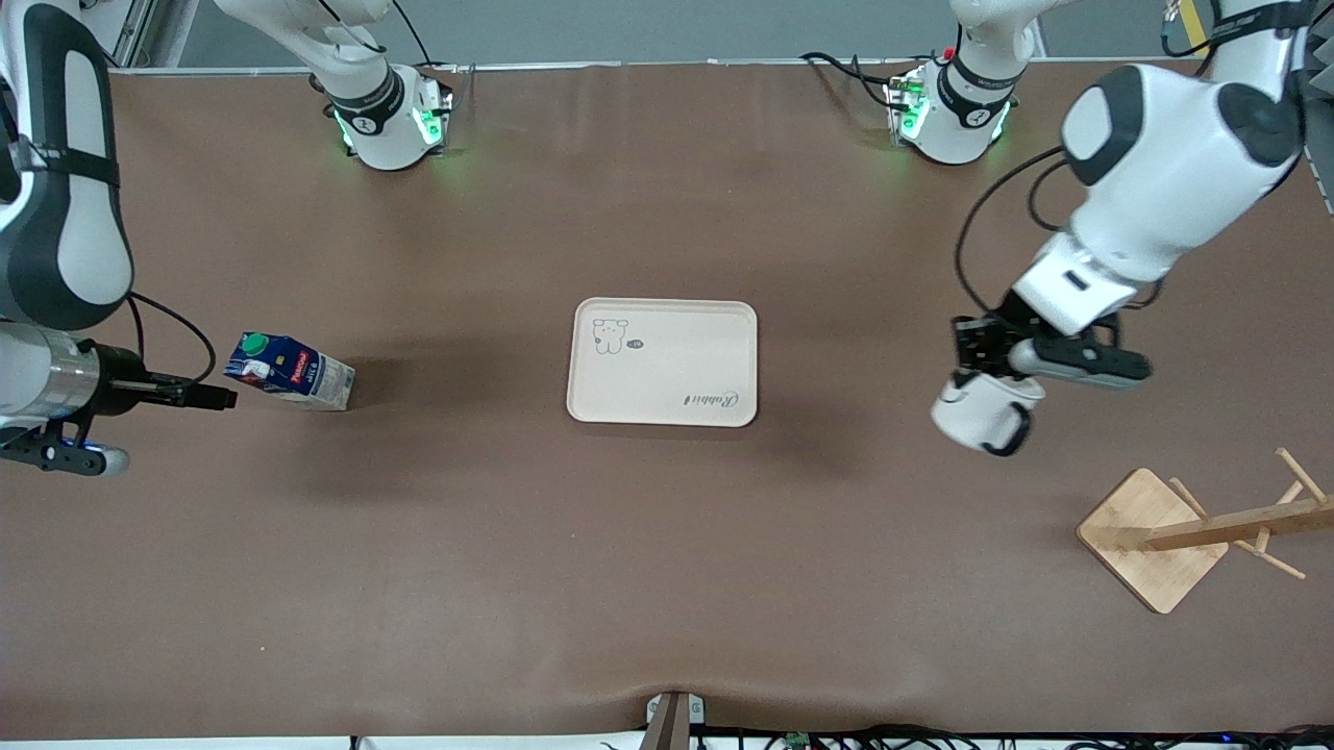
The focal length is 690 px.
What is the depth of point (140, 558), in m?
1.041
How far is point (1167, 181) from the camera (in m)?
0.495
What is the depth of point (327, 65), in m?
1.054
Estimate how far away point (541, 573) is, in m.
1.025
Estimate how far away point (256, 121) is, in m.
1.332
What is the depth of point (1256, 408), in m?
1.090
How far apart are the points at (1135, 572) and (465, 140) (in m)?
1.328
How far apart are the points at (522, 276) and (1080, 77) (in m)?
1.136
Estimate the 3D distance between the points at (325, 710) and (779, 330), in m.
0.884
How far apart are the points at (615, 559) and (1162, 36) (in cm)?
270.6
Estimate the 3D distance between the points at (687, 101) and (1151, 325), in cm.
90.4
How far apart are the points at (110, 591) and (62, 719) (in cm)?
17.3
